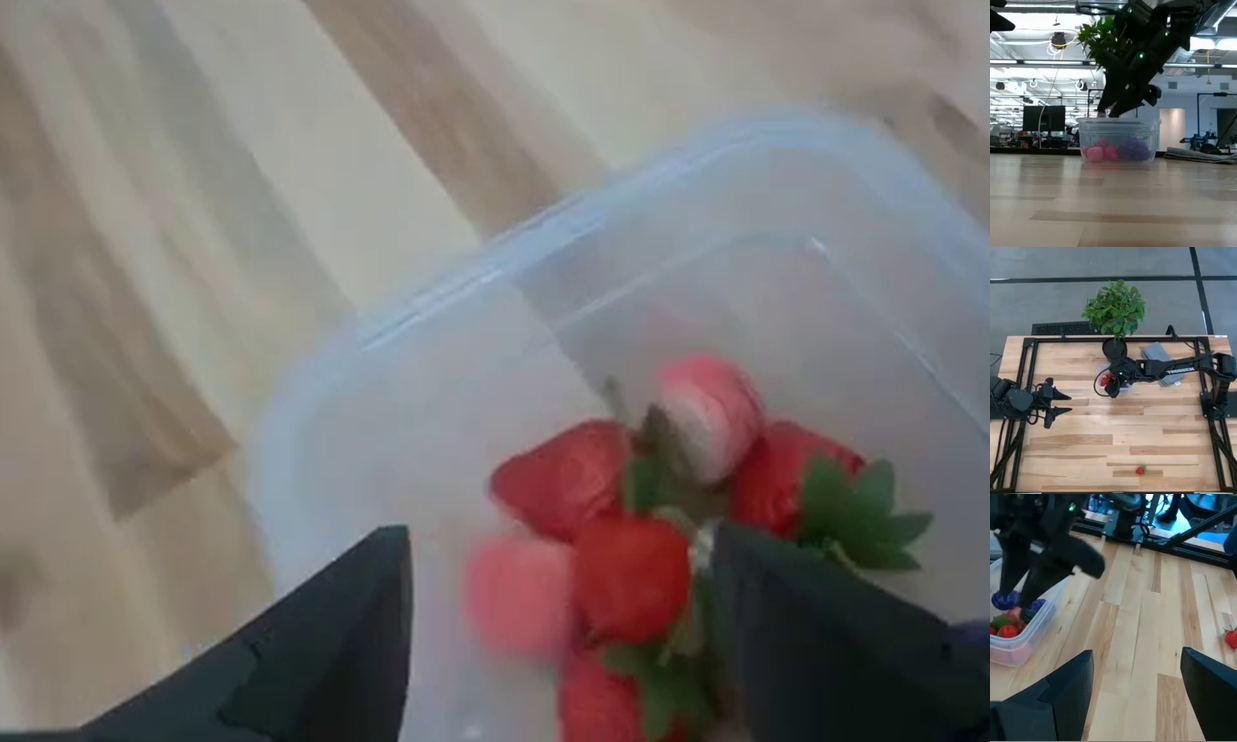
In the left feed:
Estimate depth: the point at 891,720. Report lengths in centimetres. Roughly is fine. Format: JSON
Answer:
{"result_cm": 7}
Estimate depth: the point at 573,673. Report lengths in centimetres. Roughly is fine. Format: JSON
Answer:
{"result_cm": 17}
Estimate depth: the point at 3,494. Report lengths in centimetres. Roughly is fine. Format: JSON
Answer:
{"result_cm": 24}
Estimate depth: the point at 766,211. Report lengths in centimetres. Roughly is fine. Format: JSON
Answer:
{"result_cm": 16}
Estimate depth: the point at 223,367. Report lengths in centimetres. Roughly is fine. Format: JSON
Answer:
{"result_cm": 25}
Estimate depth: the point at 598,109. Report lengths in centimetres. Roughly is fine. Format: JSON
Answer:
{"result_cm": 26}
